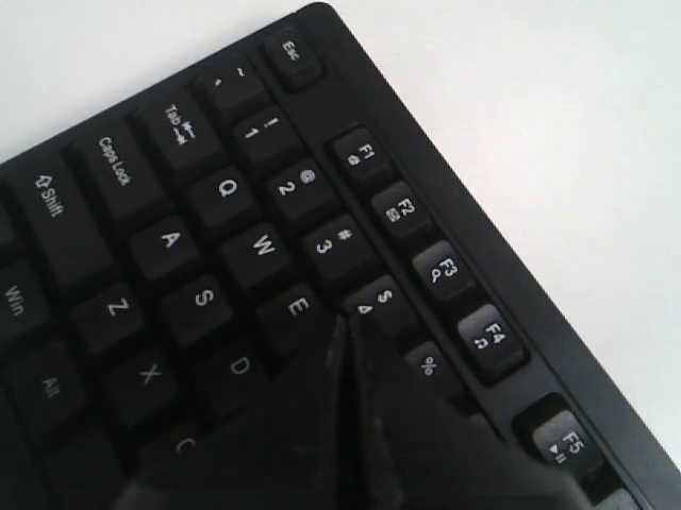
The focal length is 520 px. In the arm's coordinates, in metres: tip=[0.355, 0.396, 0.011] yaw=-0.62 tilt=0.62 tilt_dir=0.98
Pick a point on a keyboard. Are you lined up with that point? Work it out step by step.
Keyboard: pixel (263, 196)
Going straight down, the gripper lands at: (345, 380)
Offset right in the image ≈ -0.023 m
Offset up in the image ≈ 0.048 m
Image right, in the arm's axes = (cos(yaw), sin(yaw)) = (cos(-0.62), sin(-0.62)) = (0.814, -0.581)
Image up, in the arm's axes = (-sin(yaw), cos(yaw)) = (0.581, 0.814)
Move = offset right × image right + offset up × image up = -0.023 × (0.814, -0.581) + 0.048 × (0.581, 0.814) = (0.009, 0.052) m
New position = tip + move = (0.355, 0.396) + (0.009, 0.052) = (0.364, 0.448) m
Length of the move = √(0.009² + 0.052²) = 0.053 m
Lined up (within 0.02 m)? 0.053 ≥ 0.02, so no
